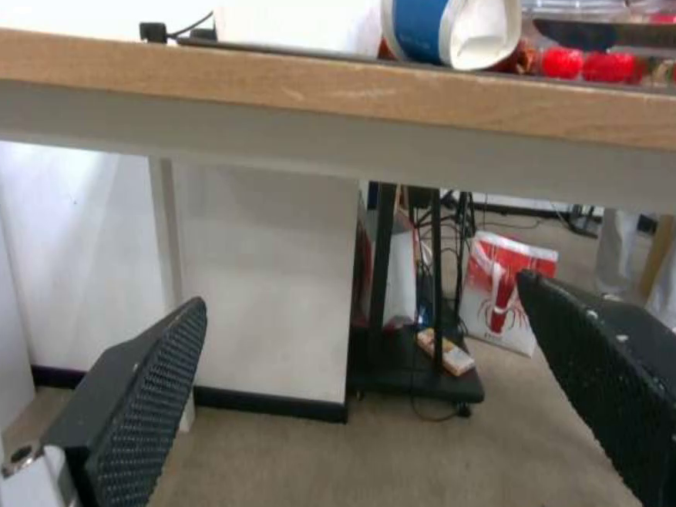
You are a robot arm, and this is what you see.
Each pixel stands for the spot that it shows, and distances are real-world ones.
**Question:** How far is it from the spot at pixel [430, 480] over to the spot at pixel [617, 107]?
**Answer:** 876 mm.

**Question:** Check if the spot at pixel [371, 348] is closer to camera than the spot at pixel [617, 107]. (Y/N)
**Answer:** N.

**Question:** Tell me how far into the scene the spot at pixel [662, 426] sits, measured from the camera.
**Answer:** 67 mm.

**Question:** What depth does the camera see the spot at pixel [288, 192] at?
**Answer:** 881 mm.

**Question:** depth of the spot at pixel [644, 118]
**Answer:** 200 mm.

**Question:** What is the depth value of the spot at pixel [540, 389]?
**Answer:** 1258 mm.

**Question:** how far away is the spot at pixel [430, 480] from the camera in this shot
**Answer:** 927 mm.

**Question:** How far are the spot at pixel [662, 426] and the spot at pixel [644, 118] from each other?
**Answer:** 185 mm.

